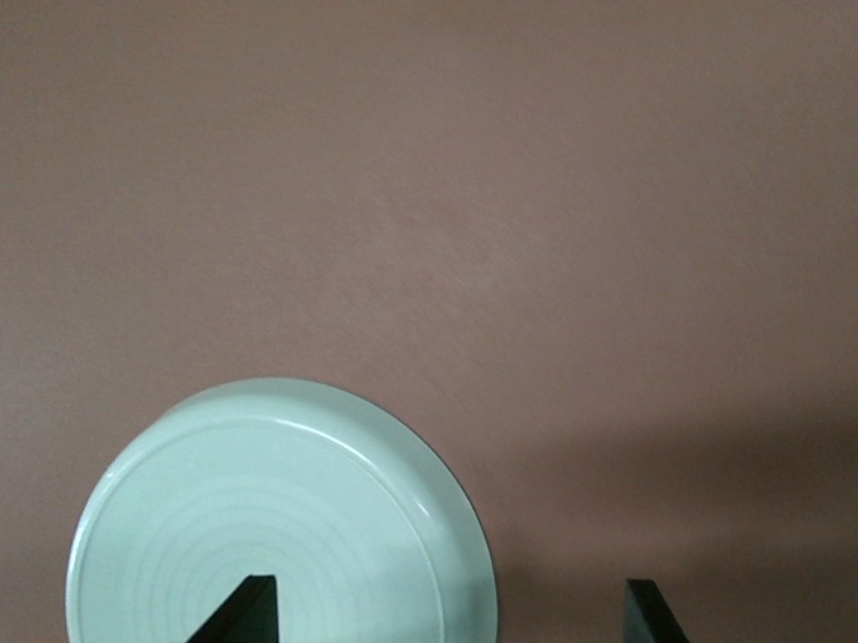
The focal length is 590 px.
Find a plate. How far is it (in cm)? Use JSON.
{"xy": [291, 480], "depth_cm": 21.8}
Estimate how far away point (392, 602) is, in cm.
21.3
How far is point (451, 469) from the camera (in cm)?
22.8
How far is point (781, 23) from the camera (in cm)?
20.0
